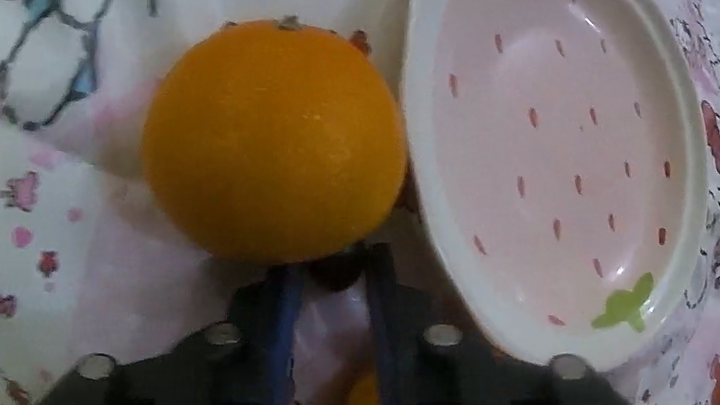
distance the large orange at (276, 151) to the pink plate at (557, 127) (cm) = 14.2
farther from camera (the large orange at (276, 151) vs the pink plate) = pink plate
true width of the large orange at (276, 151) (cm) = 5.8
